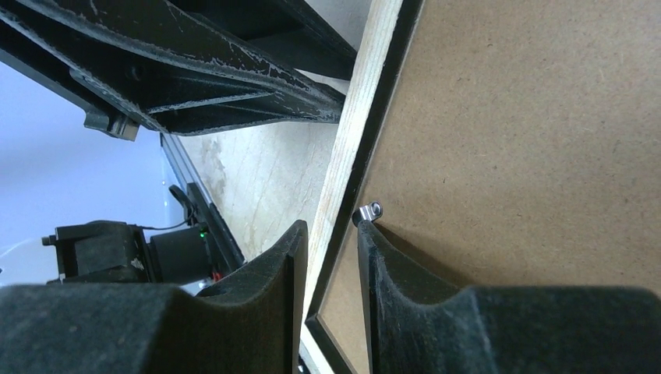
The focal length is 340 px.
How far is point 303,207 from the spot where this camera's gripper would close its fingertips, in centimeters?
7.2

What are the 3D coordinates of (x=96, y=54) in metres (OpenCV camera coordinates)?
(-0.071, -0.041, 0.099)

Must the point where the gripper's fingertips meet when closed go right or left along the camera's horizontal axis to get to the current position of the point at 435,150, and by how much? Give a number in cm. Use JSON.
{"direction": "right", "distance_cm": 3.5}

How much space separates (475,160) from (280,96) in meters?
0.076

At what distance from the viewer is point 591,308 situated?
0.033 meters

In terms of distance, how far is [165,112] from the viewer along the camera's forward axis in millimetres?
138

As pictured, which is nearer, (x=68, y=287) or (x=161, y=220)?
(x=68, y=287)

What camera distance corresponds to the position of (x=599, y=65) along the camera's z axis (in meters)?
0.075

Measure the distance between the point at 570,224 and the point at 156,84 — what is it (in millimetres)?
139

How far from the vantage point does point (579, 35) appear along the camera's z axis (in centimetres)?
7.7

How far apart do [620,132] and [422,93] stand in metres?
0.057

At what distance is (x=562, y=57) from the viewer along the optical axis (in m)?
0.080

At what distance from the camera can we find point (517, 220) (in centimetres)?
9.5

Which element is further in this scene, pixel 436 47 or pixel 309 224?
pixel 309 224

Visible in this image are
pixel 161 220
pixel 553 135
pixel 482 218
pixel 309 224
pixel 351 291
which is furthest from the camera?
pixel 161 220

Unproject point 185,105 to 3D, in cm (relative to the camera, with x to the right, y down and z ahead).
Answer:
(-5.6, -3.3, 12.6)

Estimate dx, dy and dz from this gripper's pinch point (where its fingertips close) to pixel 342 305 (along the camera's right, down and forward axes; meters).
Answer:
(0.005, 0.044, 0.030)

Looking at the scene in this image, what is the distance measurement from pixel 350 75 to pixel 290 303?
0.342 feet

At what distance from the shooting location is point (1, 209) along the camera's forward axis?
0.503m

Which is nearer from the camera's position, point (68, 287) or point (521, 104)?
point (68, 287)

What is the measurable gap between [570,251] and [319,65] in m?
0.118

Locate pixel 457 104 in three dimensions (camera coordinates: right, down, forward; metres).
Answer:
(0.037, -0.028, 0.105)

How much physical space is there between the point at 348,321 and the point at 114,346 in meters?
0.158

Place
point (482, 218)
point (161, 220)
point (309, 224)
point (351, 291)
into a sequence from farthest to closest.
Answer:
point (161, 220)
point (309, 224)
point (351, 291)
point (482, 218)

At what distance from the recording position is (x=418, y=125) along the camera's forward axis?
0.119 meters

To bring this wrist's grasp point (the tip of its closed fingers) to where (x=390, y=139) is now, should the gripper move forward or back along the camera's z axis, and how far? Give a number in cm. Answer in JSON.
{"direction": "back", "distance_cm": 1.8}

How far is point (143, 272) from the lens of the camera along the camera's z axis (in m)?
0.333
